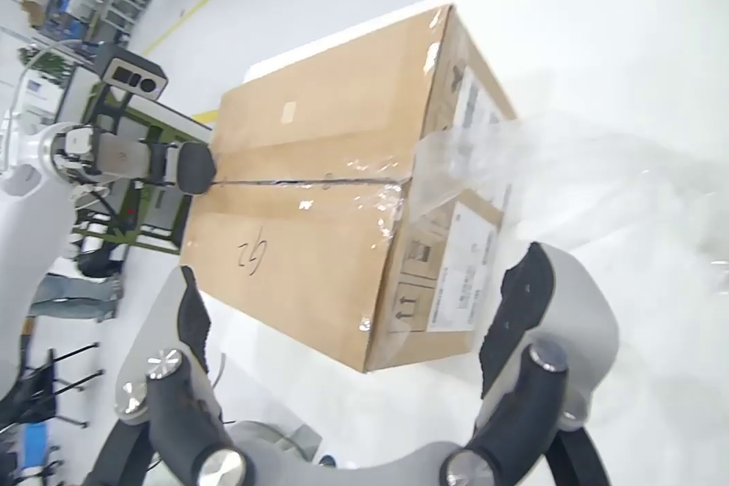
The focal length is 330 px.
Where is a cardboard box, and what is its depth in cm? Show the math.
Position in the image: (354, 241)
Endpoints: (312, 347), (402, 20)
Size in pixels = √((402 − 312)² + (347 − 20)²) = 339 px
Physical size ≈ 23.8 cm
Distance from the camera = focal length × physical size ÷ size in pixels = 330 × 23.8 ÷ 339 = 23.2 cm
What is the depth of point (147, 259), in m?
2.666
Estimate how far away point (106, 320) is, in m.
3.088
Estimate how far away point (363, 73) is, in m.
0.240
